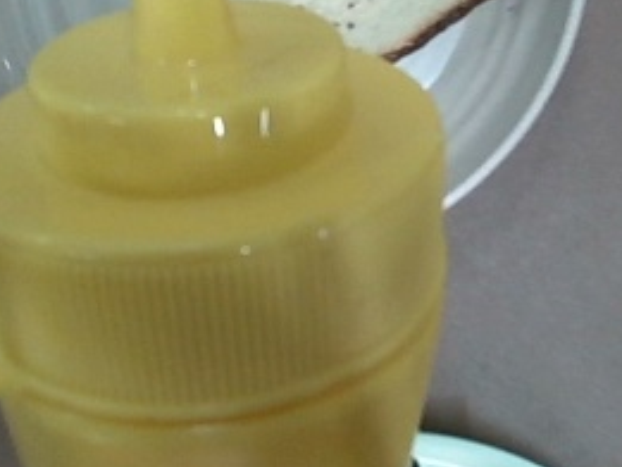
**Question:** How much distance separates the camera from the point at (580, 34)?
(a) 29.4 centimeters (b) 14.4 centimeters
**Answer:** (a) 29.4 centimeters

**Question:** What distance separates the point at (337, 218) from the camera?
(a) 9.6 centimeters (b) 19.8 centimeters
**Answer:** (a) 9.6 centimeters

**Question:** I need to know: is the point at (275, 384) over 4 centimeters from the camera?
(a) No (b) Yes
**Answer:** (b) Yes

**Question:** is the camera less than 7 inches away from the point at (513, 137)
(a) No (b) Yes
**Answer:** (a) No

